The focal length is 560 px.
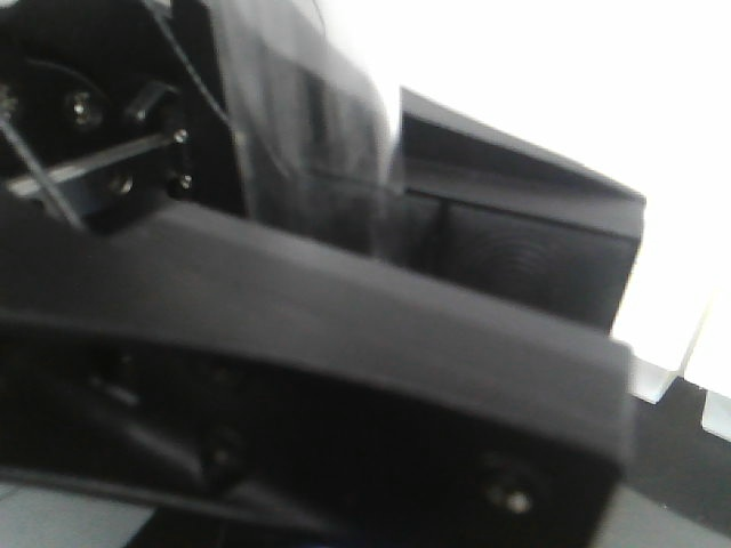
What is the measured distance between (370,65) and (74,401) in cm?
6.8

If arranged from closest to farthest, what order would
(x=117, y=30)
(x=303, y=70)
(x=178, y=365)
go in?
(x=178, y=365), (x=303, y=70), (x=117, y=30)

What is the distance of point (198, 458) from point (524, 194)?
0.235 ft

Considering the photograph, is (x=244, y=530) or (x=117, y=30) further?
(x=117, y=30)

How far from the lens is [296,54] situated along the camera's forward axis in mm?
94

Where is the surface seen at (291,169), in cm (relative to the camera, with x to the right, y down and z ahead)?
(-1.4, -1.6, 10.1)

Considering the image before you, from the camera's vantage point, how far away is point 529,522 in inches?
2.15

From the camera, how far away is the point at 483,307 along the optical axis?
0.07m

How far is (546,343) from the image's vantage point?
63 millimetres

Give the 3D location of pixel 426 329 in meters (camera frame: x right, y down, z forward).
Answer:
(0.006, 0.008, 0.062)

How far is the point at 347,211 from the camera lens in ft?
0.34

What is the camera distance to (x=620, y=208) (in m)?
0.10

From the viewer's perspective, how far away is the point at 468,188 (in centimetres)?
10.7

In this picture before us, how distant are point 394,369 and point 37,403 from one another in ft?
0.14

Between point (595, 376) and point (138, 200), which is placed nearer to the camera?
point (595, 376)

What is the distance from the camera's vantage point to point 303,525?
6.1cm

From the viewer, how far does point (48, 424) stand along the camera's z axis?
0.07 meters

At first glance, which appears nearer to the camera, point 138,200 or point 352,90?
point 352,90

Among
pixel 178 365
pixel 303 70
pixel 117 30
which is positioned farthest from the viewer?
pixel 117 30

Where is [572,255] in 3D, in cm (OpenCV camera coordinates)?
(3.6, -0.1, 10.0)

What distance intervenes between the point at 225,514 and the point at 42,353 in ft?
0.09

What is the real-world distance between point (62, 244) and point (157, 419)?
0.02m
